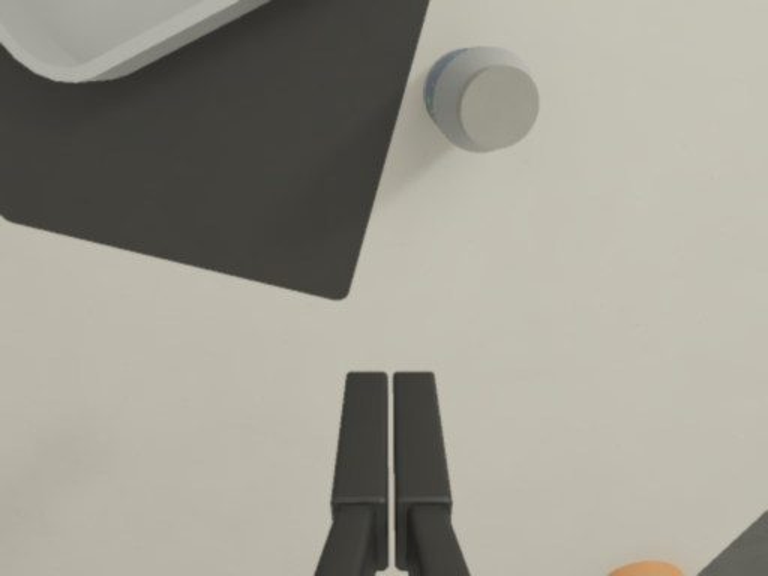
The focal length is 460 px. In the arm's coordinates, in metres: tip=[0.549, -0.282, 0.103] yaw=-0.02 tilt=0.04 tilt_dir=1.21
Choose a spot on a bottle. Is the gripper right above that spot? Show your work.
Bottle: pixel (482, 101)
Spot straight below the gripper: (385, 188)
Offset right in the image: about 0.037 m
Offset up in the image: about 0.058 m
Image right, in the arm's axes = (cos(yaw), sin(yaw)) = (cos(-0.02), sin(-0.02)) = (1.000, -0.020)
Image up, in the arm's axes = (-sin(yaw), cos(yaw)) = (0.020, 1.000)
Move = offset right * image right + offset up * image up = 0.037 * (1.000, -0.020) + 0.058 * (0.020, 1.000) = (0.038, 0.057) m
Goal = tip + move = (0.549, -0.282) + (0.038, 0.057) = (0.587, -0.225) m
Distance to move = sqrt(0.038^2 + 0.057^2) = 0.069 m
Lined up (within 0.02 m)? 0.069 >= 0.02, so no
